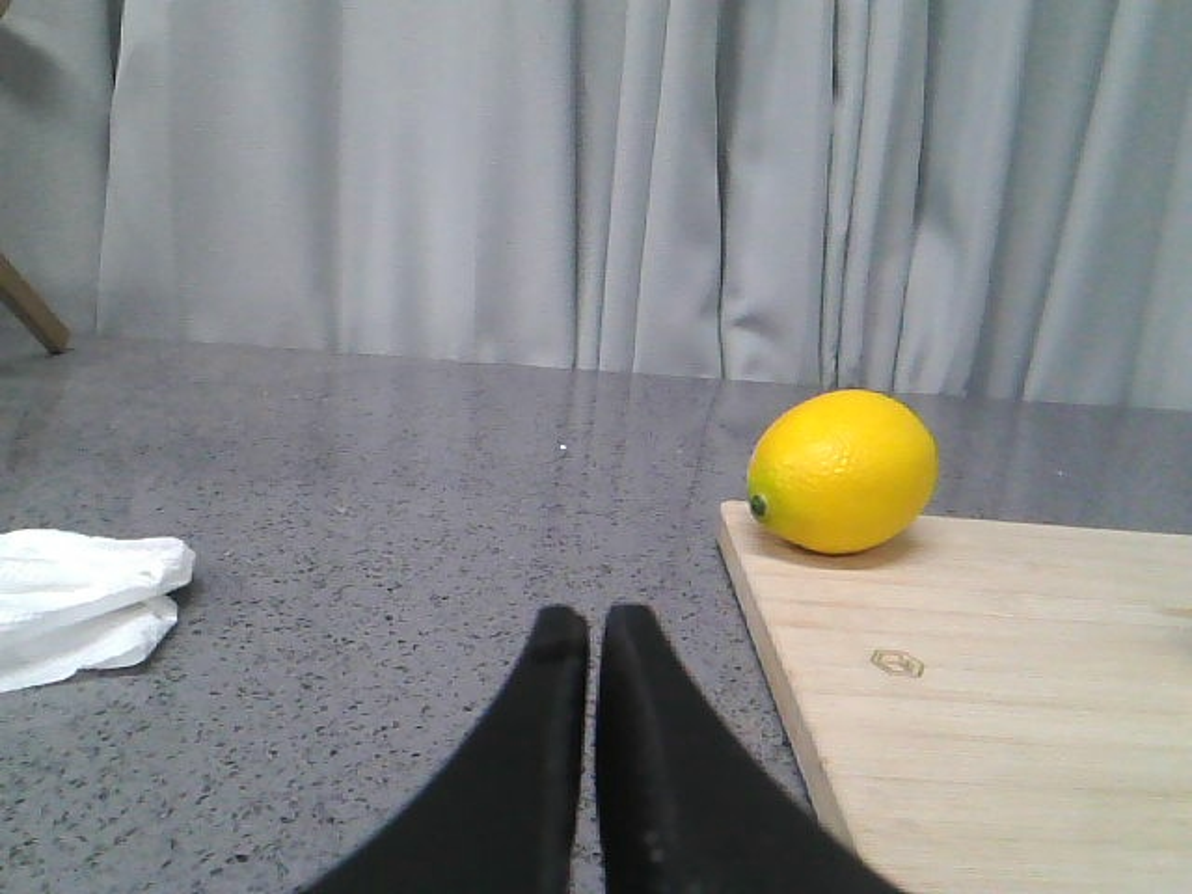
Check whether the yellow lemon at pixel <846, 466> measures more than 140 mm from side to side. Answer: No
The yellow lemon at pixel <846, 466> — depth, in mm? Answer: 360 mm
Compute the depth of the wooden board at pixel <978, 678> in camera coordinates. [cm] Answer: 30.6 cm
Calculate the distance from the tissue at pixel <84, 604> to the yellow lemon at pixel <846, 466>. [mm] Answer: 276 mm
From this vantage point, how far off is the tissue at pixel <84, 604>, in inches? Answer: 12.1 in
